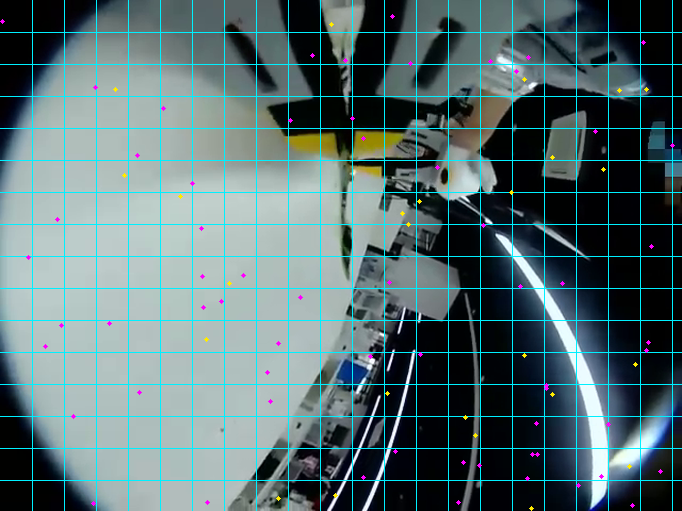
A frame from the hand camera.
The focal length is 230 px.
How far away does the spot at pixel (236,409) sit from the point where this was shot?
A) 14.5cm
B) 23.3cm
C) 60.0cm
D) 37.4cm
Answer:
B
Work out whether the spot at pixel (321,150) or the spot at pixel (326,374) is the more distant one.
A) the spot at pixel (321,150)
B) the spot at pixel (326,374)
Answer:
B
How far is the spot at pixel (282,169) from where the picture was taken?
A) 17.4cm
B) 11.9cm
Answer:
A
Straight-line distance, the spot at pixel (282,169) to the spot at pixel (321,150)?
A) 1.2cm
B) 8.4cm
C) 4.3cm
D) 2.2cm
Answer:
B
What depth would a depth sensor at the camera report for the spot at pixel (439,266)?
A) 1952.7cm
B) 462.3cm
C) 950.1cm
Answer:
B
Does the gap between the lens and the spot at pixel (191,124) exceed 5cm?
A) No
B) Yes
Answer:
B
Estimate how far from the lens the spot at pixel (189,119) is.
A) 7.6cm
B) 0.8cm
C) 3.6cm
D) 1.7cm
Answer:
A
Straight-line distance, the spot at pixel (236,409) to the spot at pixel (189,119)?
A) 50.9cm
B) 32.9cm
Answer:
B
